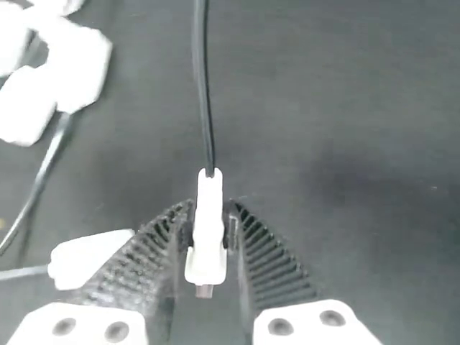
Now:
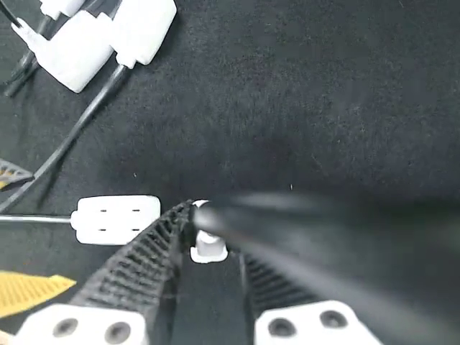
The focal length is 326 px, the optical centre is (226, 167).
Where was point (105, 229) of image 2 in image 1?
[81, 272]
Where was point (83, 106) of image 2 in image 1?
[41, 155]
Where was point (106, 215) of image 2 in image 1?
[81, 258]
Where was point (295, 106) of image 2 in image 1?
[241, 111]
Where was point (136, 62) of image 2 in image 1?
[83, 102]
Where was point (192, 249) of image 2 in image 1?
on the gripper
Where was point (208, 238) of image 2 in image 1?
hidden
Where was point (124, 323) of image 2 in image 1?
on the gripper
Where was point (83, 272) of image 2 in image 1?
hidden
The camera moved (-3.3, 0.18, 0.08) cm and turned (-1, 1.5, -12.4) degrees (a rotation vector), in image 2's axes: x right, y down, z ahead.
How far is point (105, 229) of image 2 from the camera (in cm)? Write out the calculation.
Match in image 1: (81, 272)
Lens distortion: small
Without the rotation = (81, 272) rotated by (1, -1.5, 12.4) degrees = (53, 232)
Shift in x = 53 - 105 = -52 px
Pixels from centre = 53 - 226 = -173 px
Depth = (focal length * move right - pixels from centre * move ahead) / shift = (326 * (-3.3) - (-173) * 0.08) / (-52) = (-1075.8 - (-13.84)) / (-52) = -1061.96 / (-52) = 20.4 cm
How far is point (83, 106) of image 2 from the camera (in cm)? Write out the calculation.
Match in image 1: (41, 155)
Lens distortion: small
Without the rotation = (41, 155) rotated by (1, -1.5, 12.4) degrees = (37, 108)
Shift in x = 37 - 83 = -46 px
Pixels from centre = 37 - 226 = -189 px
Depth = (focal length * move right - pixels from centre * move ahead) / shift = (326 * (-3.3) - (-189) * 0.08) / (-46) = (-1075.8 - (-15.12)) / (-46) = -1060.68 / (-46) = 23.1 cm
